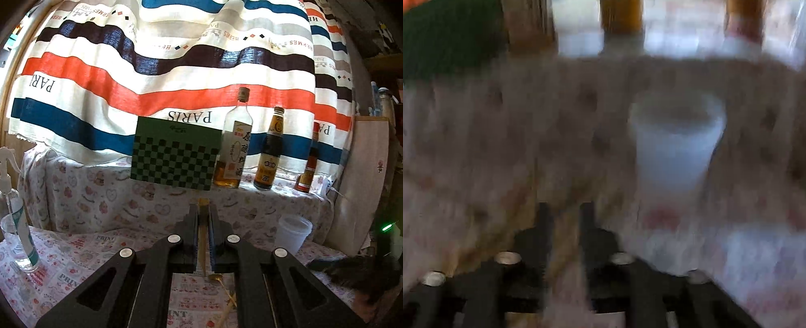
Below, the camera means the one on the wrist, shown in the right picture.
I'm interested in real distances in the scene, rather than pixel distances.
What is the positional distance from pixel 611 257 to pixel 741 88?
296 millimetres

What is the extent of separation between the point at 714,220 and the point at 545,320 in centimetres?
19.7

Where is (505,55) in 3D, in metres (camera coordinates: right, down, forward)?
(-0.141, -0.158, 0.316)

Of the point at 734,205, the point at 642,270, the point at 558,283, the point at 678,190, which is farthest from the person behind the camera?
the point at 734,205

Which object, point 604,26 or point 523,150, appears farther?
point 523,150

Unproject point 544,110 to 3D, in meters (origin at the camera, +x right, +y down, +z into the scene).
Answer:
(-0.083, -0.074, 0.331)

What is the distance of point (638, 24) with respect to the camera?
0.29 metres

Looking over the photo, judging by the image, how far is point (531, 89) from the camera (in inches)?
12.35

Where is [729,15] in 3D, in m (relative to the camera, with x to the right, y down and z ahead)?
(0.186, -0.199, 0.272)

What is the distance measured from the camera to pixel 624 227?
0.845ft

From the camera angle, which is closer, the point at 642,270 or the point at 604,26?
the point at 642,270

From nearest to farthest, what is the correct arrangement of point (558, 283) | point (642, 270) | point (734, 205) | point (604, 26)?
point (642, 270), point (558, 283), point (734, 205), point (604, 26)

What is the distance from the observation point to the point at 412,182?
0.33 m

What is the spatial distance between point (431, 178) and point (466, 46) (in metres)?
0.22

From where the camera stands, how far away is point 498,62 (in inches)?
12.04

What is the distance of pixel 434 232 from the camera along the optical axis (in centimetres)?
24.7

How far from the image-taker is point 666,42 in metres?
0.31

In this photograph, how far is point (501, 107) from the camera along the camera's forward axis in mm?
332

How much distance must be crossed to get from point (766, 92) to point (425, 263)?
471 millimetres

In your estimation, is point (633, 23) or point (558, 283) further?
point (633, 23)

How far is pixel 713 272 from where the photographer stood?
202mm

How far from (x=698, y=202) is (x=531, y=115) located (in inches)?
9.88

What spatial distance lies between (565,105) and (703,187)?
21.0 centimetres
